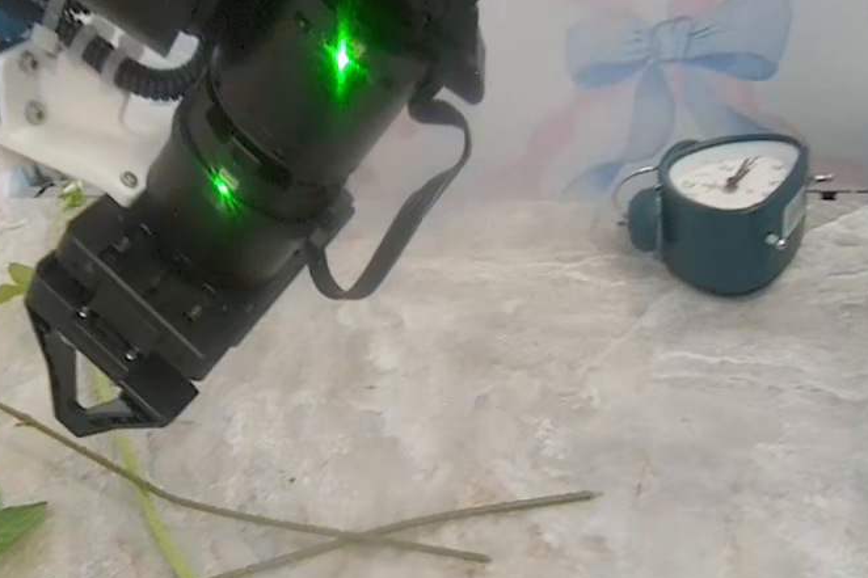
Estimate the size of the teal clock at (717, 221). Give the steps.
Real span: about 9.1 cm
Edge pixels: (717, 139), (717, 294)
Span in pixels = 294 - 139 = 155 px
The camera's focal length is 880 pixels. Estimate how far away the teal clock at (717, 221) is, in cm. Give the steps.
Distance = focal length * real span / span in pixels = 880 * 9.1 / 155 = 51.7 cm
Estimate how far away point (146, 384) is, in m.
0.300
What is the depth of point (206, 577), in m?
0.461
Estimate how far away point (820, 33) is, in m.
0.566
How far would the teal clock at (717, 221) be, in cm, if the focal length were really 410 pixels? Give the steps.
Distance = focal length * real span / span in pixels = 410 * 9.1 / 155 = 24.1 cm
